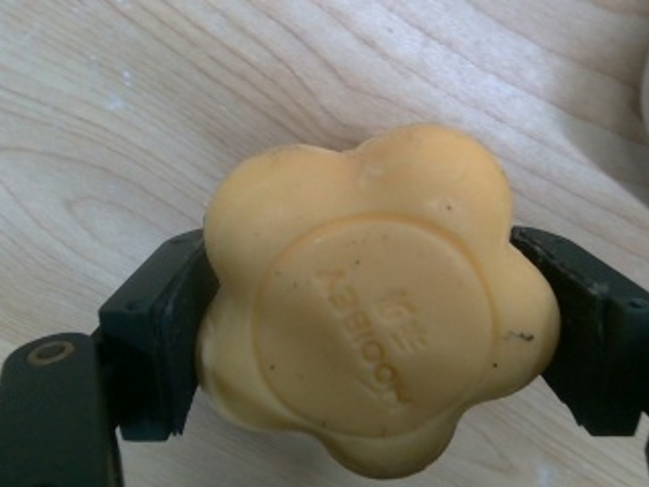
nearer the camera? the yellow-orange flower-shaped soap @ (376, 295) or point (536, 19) The yellow-orange flower-shaped soap @ (376, 295).
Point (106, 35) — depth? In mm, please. About 103 millimeters.
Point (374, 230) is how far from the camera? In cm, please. About 6.4 centimeters.
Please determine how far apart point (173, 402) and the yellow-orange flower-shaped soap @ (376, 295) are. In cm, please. About 3.7 centimeters.
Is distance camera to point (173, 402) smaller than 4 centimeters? No.
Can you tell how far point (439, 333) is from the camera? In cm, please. About 6.6 centimeters.
